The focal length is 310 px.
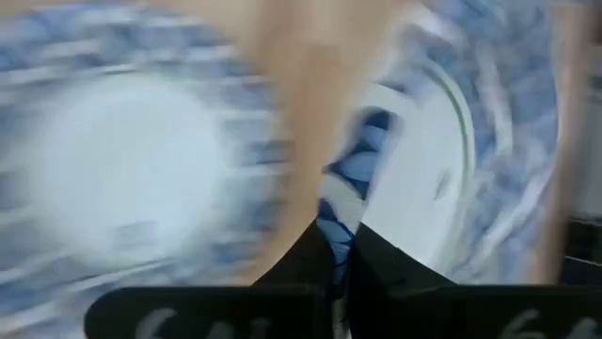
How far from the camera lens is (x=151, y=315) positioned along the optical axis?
0.035 metres

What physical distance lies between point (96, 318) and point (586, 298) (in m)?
0.057

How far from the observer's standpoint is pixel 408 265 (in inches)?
2.61

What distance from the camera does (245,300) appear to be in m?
0.035

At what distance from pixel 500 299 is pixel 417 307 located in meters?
0.013

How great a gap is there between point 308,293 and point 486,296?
0.020m

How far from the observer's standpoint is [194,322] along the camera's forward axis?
36 mm

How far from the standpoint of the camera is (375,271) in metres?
0.064

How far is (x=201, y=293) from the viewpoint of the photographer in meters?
0.035

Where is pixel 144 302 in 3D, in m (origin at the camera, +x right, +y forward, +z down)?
(-0.018, 0.035, 0.015)

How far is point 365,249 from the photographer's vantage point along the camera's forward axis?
0.075 metres

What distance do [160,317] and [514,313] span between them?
0.041 m

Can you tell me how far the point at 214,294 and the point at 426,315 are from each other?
0.093ft

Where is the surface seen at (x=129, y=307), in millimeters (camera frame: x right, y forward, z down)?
(-20, 35, 16)

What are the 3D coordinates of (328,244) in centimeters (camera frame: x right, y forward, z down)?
(0.7, 8.1, 1.9)

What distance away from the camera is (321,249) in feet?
0.248

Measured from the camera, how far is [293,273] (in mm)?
63

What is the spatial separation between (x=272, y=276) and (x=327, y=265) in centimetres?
1.5
